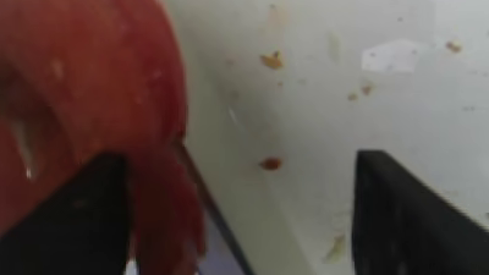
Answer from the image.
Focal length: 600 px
Question: The tomato slices near [45, 80]: how do the jaws need to move on all three axes to get there? In inches, please. Tell me briefly.
Answer: 1.5 in to the left, 0.9 in up and 0.3 in forward in the gripper frame.

